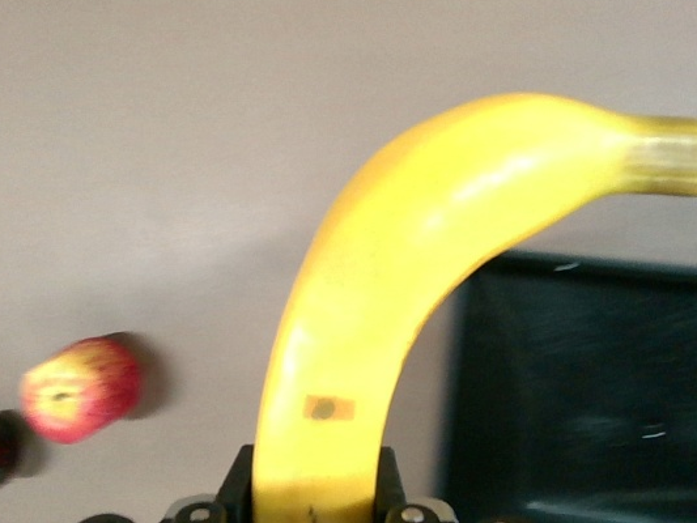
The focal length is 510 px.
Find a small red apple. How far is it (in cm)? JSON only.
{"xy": [86, 386], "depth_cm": 34.4}
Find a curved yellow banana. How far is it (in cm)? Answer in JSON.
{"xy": [479, 177], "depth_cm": 11.1}
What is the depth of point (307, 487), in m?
0.121
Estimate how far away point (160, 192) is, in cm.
37.9
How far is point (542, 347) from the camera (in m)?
0.357
